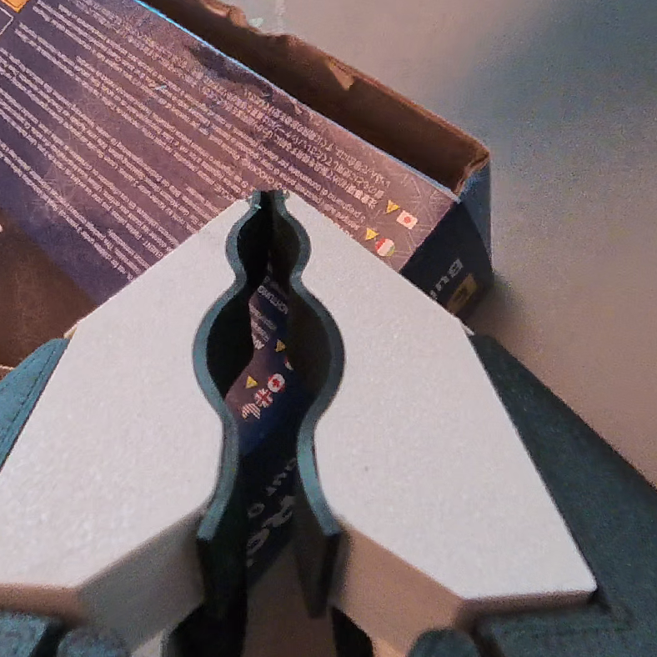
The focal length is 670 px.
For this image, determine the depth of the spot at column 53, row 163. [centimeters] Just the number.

16.7

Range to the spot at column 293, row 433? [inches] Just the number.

5.6

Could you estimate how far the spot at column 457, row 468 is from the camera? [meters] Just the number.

0.079

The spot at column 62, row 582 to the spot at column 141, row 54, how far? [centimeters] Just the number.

14.2

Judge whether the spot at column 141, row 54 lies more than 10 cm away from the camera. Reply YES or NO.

YES

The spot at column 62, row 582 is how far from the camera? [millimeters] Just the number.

64

